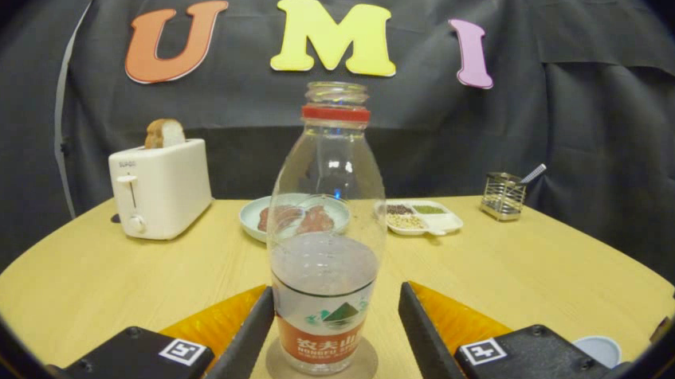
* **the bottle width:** 5.4 centimeters
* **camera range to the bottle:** 10.5 centimeters
